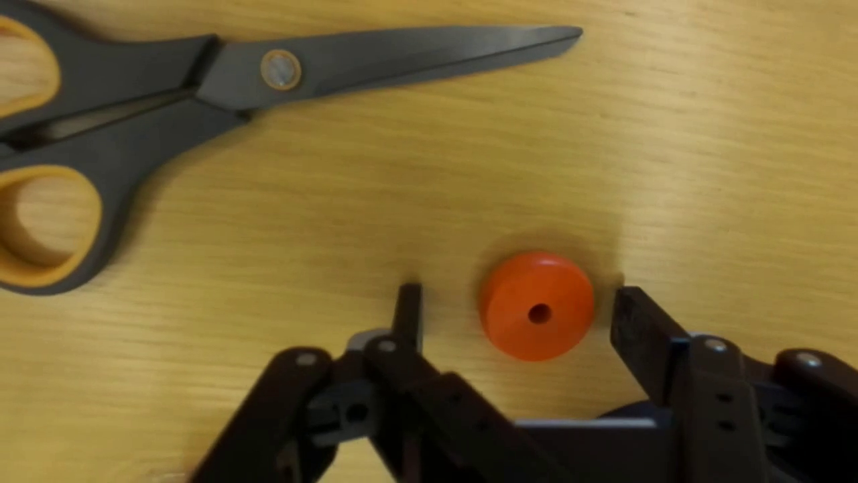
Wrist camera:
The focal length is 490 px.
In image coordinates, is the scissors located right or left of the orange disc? Left
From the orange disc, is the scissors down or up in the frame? Up
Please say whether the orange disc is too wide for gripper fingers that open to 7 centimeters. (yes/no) No
